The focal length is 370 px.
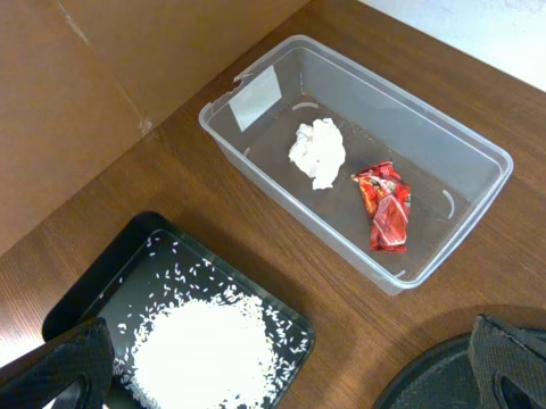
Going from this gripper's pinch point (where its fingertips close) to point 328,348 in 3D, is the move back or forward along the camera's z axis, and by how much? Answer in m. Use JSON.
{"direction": "forward", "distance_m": 0.305}

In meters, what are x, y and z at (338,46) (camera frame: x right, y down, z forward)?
(0.108, -0.261, 0.600)

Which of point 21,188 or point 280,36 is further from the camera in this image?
point 280,36

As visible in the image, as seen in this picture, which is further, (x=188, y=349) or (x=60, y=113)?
(x=60, y=113)

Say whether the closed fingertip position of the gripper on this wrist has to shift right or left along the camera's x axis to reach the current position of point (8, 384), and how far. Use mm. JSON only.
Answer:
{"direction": "left", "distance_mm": 50}

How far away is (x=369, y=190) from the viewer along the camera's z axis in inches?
17.70

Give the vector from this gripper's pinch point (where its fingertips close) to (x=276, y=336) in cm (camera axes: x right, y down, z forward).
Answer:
(0.0, 11.3, 31.3)

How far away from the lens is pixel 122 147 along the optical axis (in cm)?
55.6

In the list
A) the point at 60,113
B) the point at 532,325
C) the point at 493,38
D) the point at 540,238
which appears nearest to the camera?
the point at 532,325

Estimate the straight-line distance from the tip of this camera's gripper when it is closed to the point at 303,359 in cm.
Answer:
32.7

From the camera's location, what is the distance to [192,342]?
1.385 ft

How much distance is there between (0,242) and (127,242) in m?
0.187

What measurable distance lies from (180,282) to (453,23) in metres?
0.535

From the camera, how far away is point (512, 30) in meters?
0.475

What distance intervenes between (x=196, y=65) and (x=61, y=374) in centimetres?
54.9

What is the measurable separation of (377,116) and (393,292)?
22.7 centimetres

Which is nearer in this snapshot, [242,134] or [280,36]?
[242,134]

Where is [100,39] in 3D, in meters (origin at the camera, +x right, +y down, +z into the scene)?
(-0.199, -0.192, 0.438)

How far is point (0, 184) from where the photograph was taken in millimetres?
460

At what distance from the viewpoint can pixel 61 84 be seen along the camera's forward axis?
0.440m

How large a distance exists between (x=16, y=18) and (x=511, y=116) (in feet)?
1.947

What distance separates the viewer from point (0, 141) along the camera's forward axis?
429 millimetres

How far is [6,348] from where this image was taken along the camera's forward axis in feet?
1.520

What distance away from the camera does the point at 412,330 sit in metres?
0.393

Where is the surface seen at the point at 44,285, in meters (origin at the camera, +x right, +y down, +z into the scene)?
(-0.294, 0.105, 0.491)

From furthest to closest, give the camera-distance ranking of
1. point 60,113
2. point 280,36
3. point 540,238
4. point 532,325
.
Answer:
point 280,36 → point 60,113 → point 540,238 → point 532,325

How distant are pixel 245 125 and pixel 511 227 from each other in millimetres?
366
